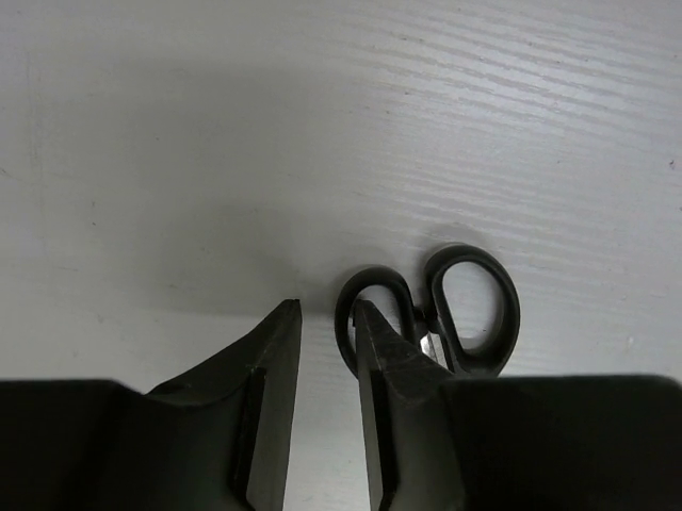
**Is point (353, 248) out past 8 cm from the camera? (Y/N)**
Y.

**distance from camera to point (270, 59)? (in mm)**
121 mm.

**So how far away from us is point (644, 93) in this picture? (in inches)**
4.9 in.

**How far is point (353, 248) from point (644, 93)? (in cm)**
10.0 cm.

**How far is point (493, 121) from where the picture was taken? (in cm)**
12.7 cm.

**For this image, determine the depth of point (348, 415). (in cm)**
16.5 cm.

